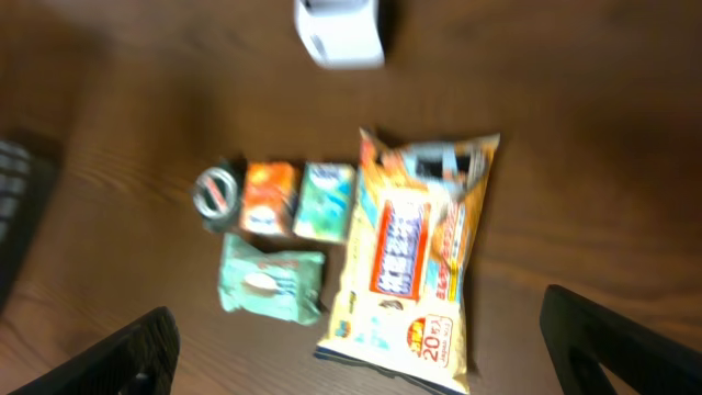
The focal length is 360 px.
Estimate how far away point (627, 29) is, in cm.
30.8
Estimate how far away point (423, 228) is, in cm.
29.9
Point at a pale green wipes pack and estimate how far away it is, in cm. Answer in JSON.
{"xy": [269, 281], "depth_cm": 33.7}
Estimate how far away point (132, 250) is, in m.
0.468
